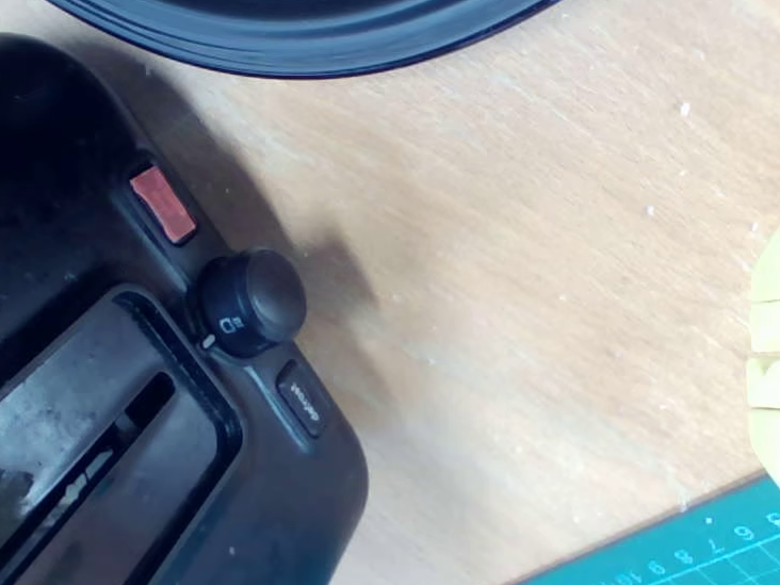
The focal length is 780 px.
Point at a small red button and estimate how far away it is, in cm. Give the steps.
Location: (150, 187)
Opposite edges: (141, 172), (186, 236)
Span in pixels = √((186 − 141)² + (236 − 172)²) = 78 px
True span ≈ 2.6 cm
Distance = focal length × true span ÷ span in pixels = 780 × 2.6 ÷ 78 = 26.0 cm
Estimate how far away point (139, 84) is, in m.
0.317
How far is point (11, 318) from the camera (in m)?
0.224
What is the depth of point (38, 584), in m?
0.210
